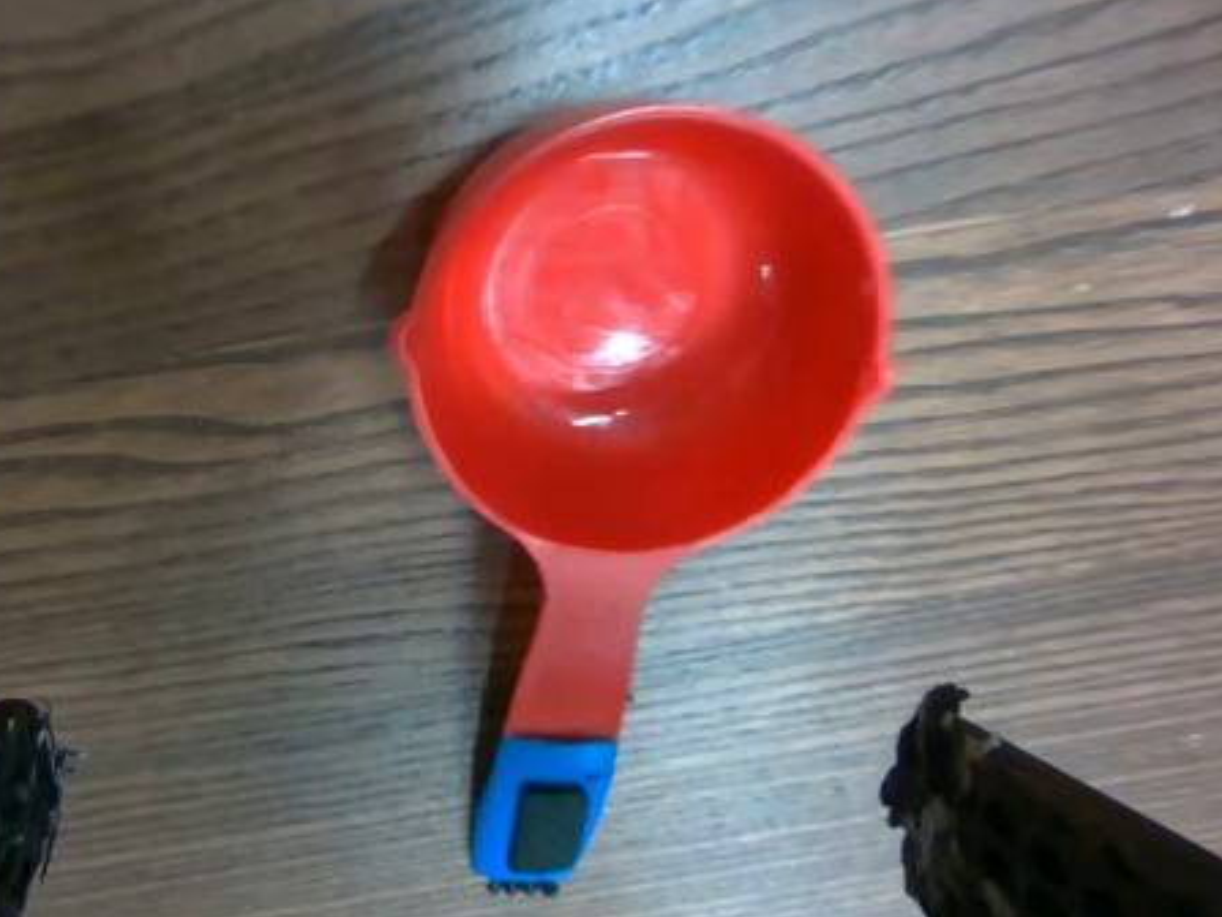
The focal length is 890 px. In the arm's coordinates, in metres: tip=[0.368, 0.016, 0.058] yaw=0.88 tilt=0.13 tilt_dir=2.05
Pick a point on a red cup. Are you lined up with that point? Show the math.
Red cup: pixel (645, 326)
Spot straight below the gripper: (464, 507)
Offset right in the image: about 0.029 m
Offset up in the image: about 0.034 m
Image right, in the arm's axes = (cos(yaw), sin(yaw)) = (cos(0.88), sin(0.88)) = (0.637, 0.771)
Image up, in the arm's axes = (-sin(yaw), cos(yaw)) = (-0.771, 0.637)
Move = offset right * image right + offset up * image up = 0.029 * (0.637, 0.771) + 0.034 * (-0.771, 0.637) = (-0.008, 0.044) m
Goal = tip + move = (0.368, 0.016) + (-0.008, 0.044) = (0.360, 0.060) m
Length of the move = sqrt((-0.008)^2 + 0.044^2) = 0.045 m
Lined up (within 0.02 m)? 0.045 >= 0.02, so no
